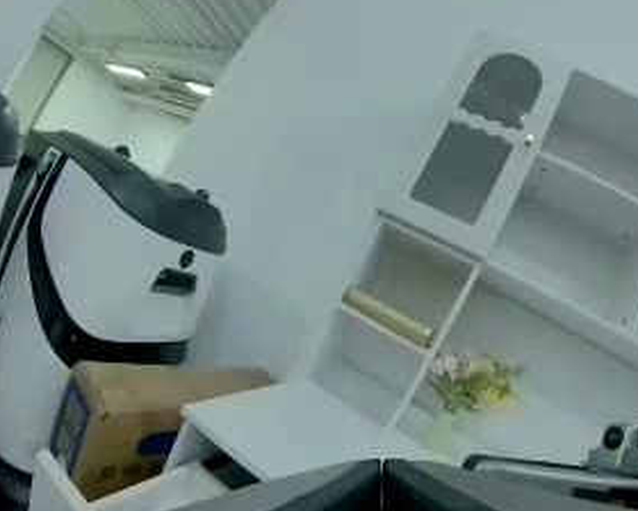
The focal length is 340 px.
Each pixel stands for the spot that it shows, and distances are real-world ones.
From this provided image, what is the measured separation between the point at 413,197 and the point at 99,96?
6656 millimetres

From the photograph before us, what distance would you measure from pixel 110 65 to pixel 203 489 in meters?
6.58

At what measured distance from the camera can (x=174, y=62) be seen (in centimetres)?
409.8

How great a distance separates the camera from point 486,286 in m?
0.99

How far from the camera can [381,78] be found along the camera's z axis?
1309 millimetres

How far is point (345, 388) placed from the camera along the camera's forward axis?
106.8 centimetres

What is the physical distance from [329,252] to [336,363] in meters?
0.39

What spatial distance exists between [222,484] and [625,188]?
4.624 ft

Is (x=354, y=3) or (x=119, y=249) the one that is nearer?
(x=119, y=249)

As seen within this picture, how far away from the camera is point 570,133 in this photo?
3.221 ft

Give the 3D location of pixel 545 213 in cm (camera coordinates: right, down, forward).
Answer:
(72.2, -15.3, 96.4)

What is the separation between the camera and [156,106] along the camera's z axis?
5.58 metres

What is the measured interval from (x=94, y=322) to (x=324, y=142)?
0.99 m

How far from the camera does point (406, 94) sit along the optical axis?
125.0 cm

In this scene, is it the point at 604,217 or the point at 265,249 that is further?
the point at 265,249

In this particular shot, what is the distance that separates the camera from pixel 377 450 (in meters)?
0.72

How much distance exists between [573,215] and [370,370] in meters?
0.83

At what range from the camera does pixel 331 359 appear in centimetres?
110.9

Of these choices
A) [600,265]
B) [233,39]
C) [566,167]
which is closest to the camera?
[566,167]

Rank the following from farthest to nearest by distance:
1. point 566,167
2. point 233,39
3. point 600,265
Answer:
1. point 233,39
2. point 600,265
3. point 566,167

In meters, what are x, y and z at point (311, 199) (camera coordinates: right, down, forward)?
(-0.032, -0.209, 1.296)

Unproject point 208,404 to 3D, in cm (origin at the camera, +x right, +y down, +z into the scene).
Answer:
(-21.2, 27.1, 60.2)

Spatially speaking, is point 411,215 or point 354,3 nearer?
point 411,215
